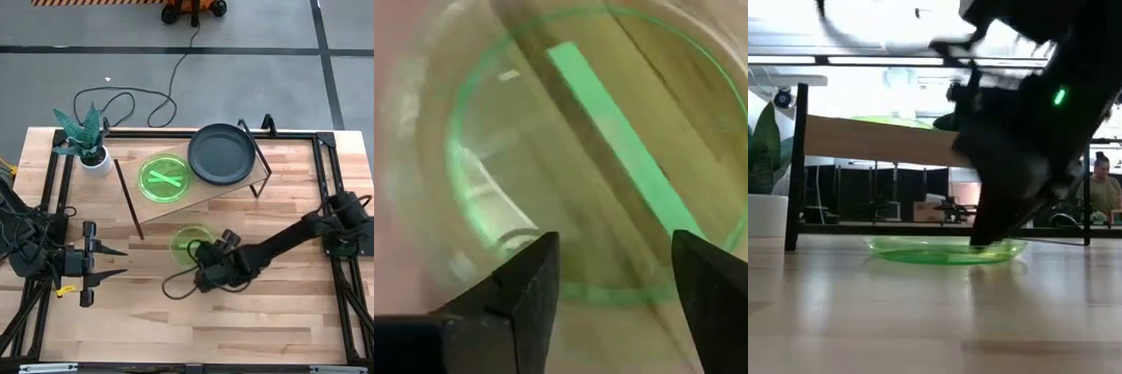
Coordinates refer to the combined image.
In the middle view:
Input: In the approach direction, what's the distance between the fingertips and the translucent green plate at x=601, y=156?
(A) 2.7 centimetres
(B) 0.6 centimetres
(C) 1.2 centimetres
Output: A
